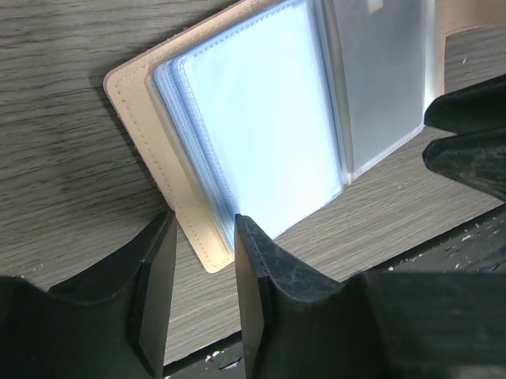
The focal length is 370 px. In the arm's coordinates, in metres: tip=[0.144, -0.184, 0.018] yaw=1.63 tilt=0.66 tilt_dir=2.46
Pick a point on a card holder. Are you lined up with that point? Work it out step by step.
Card holder: pixel (181, 109)
Spot straight below the gripper: (197, 216)
Offset right in the picture ≈ -0.008 m
Offset up in the picture ≈ 0.047 m
Picture right, in the arm's axes = (cos(yaw), sin(yaw)) = (cos(1.63), sin(1.63)) = (-0.059, 0.998)
Picture up, in the arm's axes = (-sin(yaw), cos(yaw)) = (-0.998, -0.059)
Move = offset right × picture right + offset up × picture up = -0.008 × (-0.059, 0.998) + 0.047 × (-0.998, -0.059) = (-0.046, -0.011) m
New position = tip + move = (0.144, -0.184) + (-0.046, -0.011) = (0.098, -0.195) m
Length of the move = √((-0.046)² + (-0.011)²) = 0.047 m
Lined up (within 0.02 m)? 0.047 ≥ 0.02, so no
